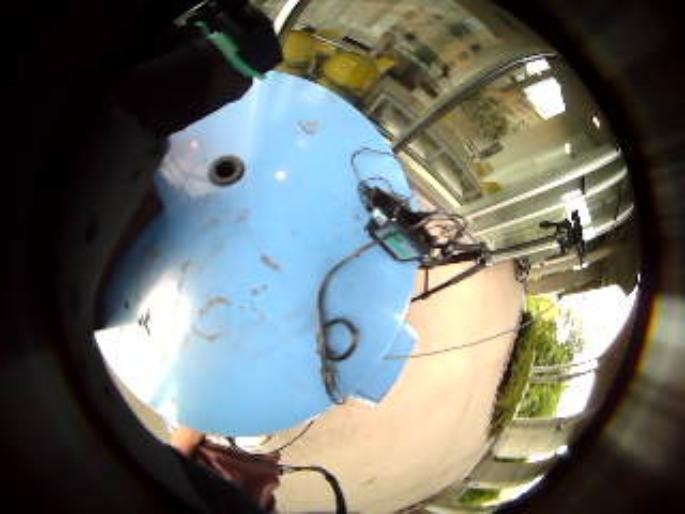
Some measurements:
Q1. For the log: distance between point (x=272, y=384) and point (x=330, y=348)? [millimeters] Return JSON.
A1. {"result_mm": 132}

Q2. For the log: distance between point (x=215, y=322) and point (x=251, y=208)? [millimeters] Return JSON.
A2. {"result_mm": 208}

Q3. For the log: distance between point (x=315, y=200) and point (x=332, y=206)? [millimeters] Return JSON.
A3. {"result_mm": 43}

